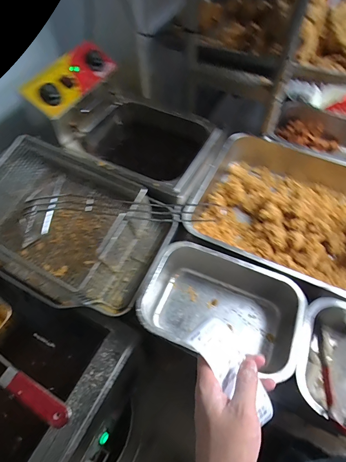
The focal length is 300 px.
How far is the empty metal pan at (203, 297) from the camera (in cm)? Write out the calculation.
Endpoints: (136, 301), (297, 363)
Real size ~ 36.8 cm
Size in the image = sqrt((297 - 136)**2 + (363 - 301)**2) = 173 px
Depth = focal length * real size / size in the image = 300 * 36.8 / 173 = 63.8 cm
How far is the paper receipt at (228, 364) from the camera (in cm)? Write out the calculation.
Endpoints: (201, 325), (270, 419)
Real size ~ 13.4 cm
Size in the image = sqrt((270 - 201)**2 + (419 - 325)**2) = 117 px
Depth = focal length * real size / size in the image = 300 * 13.4 / 117 = 34.4 cm
